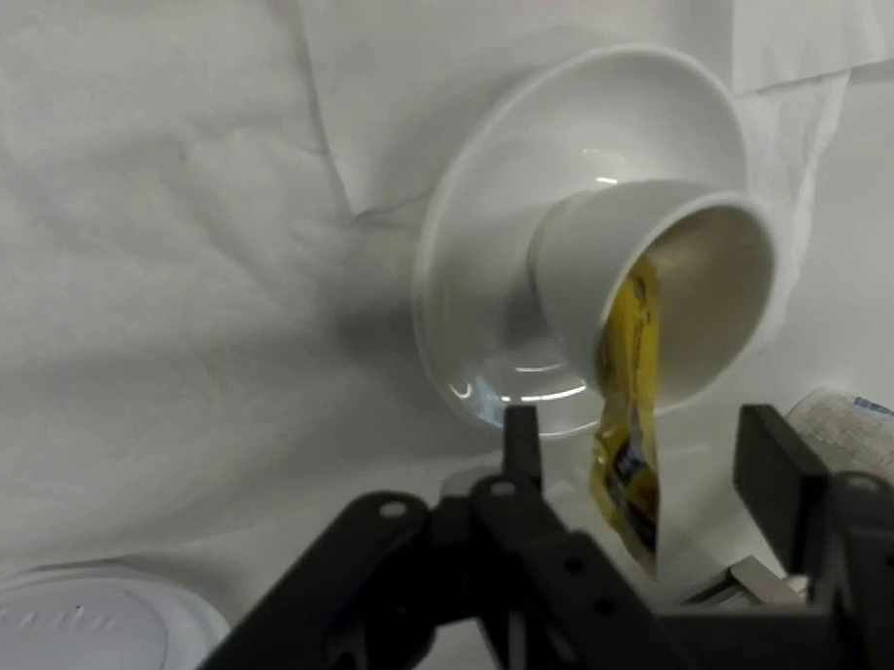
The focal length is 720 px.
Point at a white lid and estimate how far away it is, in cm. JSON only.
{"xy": [87, 635], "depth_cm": 19.3}
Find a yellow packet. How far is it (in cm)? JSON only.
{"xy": [622, 471], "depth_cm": 14.7}
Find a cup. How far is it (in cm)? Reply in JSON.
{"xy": [701, 256], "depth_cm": 20.5}
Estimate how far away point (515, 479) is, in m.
0.13
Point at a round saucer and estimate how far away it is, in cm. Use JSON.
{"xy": [619, 116], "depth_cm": 19.6}
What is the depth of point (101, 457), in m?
0.17
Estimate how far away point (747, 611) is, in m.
0.10
